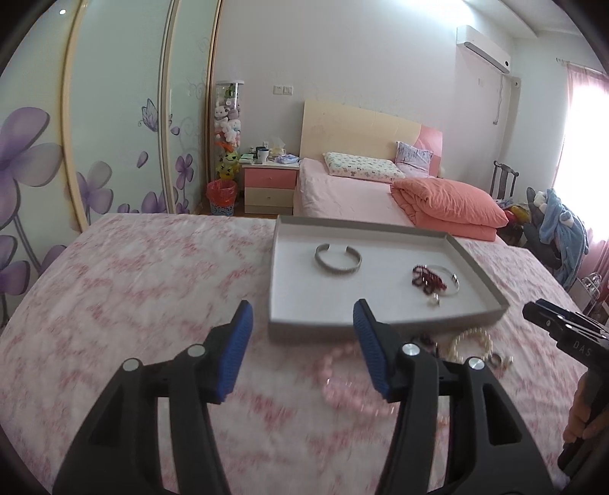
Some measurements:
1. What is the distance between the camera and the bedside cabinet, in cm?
about 193.4 cm
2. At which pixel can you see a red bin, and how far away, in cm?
column 222, row 196, 182.1 cm
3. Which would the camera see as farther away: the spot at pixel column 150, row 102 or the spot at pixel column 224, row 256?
the spot at pixel column 150, row 102
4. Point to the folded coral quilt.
column 449, row 208
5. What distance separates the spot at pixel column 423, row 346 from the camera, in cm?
about 21.7 cm
